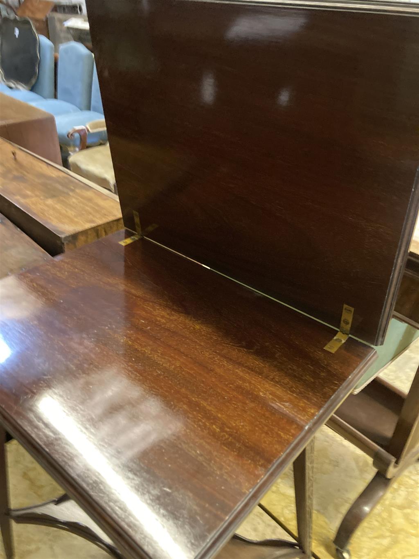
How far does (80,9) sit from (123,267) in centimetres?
427

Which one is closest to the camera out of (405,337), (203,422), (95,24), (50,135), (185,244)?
(203,422)

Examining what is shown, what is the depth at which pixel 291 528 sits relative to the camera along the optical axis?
117 centimetres

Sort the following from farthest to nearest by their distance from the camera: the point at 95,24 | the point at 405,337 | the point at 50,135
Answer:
the point at 50,135
the point at 405,337
the point at 95,24

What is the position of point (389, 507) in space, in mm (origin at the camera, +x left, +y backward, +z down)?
(-513, -1219, 648)

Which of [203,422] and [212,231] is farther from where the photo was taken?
[212,231]

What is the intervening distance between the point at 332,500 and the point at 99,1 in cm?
131

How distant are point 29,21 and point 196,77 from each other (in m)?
4.14

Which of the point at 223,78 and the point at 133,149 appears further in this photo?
the point at 133,149

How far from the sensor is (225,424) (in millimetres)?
520

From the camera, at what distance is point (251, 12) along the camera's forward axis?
1.65 feet

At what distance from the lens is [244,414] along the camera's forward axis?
1.74 feet

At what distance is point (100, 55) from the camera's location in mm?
715

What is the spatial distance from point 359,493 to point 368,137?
1094mm

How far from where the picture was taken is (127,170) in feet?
2.68

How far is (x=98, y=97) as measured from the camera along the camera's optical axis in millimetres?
3400

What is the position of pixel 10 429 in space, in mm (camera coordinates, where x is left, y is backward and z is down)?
(245, -527, 184)

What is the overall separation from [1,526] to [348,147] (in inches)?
44.3

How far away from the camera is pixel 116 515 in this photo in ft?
1.43

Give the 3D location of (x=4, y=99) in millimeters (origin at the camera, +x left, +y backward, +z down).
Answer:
(1061, -2221, -934)

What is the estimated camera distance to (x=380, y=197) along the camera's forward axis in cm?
50

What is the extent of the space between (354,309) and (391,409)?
2.34 ft

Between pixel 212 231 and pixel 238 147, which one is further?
pixel 212 231
